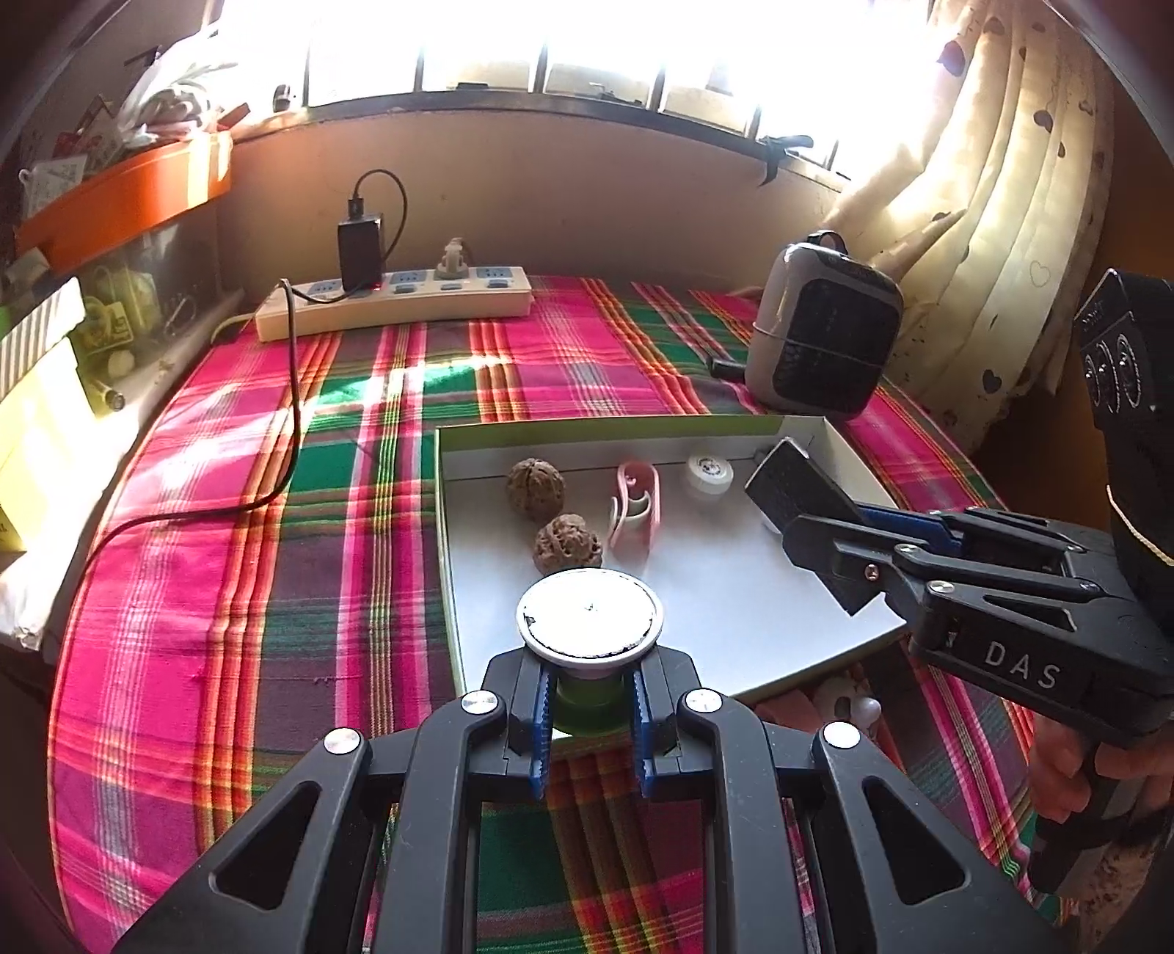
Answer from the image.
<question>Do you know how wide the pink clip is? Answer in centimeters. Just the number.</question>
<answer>2.3</answer>
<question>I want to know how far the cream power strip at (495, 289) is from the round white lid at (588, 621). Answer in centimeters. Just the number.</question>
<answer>34.0</answer>
